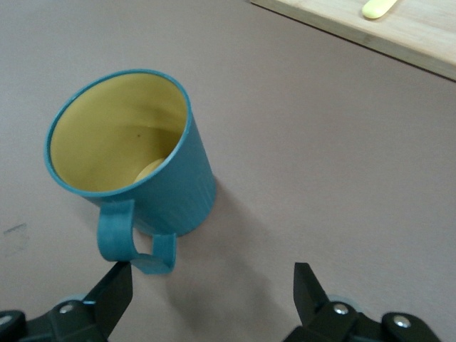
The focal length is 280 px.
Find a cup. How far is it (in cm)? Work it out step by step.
Position in the image: (124, 149)
Edge pixels: (88, 85), (182, 233)
Size in the image = √((182 - 88)² + (233 - 85)²) = 175 px
Actual size ≈ 11.5 cm
Depth = focal length · actual size / size in the image = 280 · 11.5 / 175 = 18.4 cm
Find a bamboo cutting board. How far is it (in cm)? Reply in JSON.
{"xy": [415, 32], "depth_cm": 26.3}
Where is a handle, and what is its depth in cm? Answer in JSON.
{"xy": [115, 234], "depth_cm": 12.8}
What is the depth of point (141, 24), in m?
0.348
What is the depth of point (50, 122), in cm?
29.0
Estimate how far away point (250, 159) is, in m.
0.239
